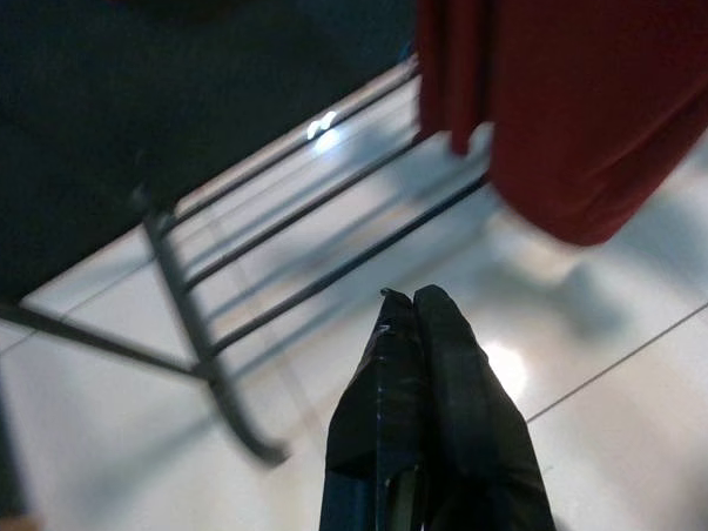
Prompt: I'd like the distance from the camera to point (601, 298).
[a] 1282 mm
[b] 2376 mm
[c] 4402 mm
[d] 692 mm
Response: d

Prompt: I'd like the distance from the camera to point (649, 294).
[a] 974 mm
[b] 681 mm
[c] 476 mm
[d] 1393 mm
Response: b

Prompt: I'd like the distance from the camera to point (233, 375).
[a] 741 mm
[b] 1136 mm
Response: a

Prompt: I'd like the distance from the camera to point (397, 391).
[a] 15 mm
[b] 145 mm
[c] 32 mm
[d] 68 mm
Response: d

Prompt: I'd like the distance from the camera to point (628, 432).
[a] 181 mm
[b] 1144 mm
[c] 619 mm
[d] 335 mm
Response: c

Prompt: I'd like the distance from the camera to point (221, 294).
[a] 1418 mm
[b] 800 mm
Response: b

